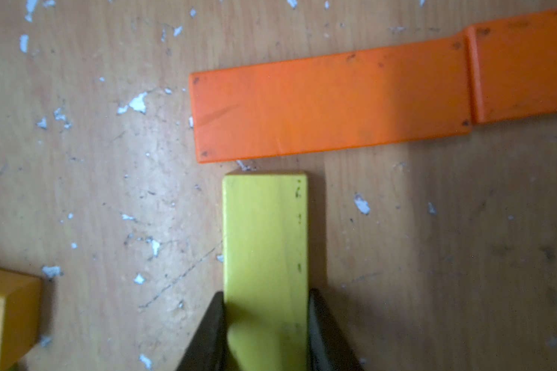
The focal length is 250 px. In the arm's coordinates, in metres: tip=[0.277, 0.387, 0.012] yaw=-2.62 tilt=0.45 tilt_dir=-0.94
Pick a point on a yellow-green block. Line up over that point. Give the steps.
Yellow-green block: at (264, 230)
Where the gripper would land: (261, 304)
Gap right in the picture: about 0.002 m
Gap up in the picture: about 0.029 m
Picture right, in the arm's axes = (cos(yaw), sin(yaw)) = (cos(-2.62), sin(-2.62)) = (-0.867, -0.498)
Picture up, in the arm's axes = (-sin(yaw), cos(yaw)) = (0.498, -0.867)
Move = gap right * picture right + gap up * picture up = 0.002 * (-0.867, -0.498) + 0.029 * (0.498, -0.867) = (0.013, -0.026) m
Goal = tip + move = (0.277, 0.387) + (0.013, -0.026) = (0.290, 0.361) m
Length of the move = sqrt(0.013^2 + (-0.026)^2) = 0.029 m
Lined up to begin with (within 0.02 m)? 0.029 >= 0.02, so no
